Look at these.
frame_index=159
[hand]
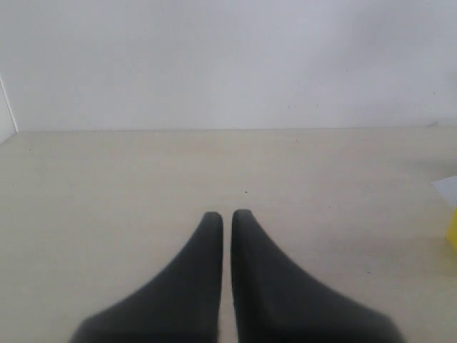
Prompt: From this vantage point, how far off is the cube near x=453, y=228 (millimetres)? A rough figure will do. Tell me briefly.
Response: 415 mm.

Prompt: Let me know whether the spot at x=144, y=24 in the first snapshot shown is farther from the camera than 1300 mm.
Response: nope

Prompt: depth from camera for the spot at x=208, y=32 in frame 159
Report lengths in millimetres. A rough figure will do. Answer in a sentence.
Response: The depth is 585 mm.

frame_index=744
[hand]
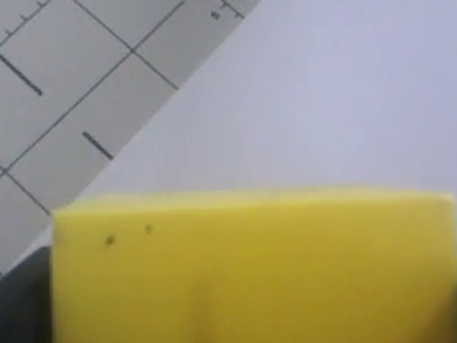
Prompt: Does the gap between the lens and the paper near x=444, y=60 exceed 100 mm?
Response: yep

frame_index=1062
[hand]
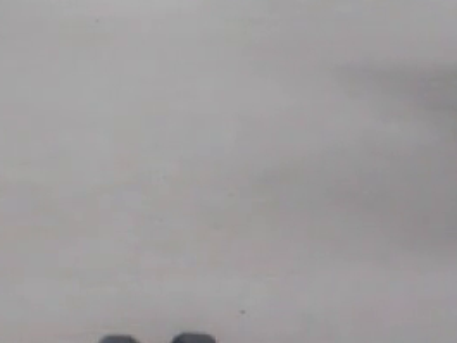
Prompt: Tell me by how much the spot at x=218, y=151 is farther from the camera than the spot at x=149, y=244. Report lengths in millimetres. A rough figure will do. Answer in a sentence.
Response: That's about 80 mm.

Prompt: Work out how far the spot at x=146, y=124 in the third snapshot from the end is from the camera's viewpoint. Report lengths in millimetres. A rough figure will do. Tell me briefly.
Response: Maybe 675 mm.

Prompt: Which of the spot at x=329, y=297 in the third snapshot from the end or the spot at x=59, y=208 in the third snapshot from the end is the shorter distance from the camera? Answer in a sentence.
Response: The spot at x=329, y=297 in the third snapshot from the end sits closer.

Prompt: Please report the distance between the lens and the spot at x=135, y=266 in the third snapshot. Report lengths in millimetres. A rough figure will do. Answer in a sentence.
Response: I'd say 396 mm.

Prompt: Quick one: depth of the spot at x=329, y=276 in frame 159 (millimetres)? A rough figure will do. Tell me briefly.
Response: Estimated at 364 mm.

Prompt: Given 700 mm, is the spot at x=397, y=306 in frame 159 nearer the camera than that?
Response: yep

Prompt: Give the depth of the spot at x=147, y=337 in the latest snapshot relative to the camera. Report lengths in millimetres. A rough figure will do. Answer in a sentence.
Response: It's about 359 mm away.

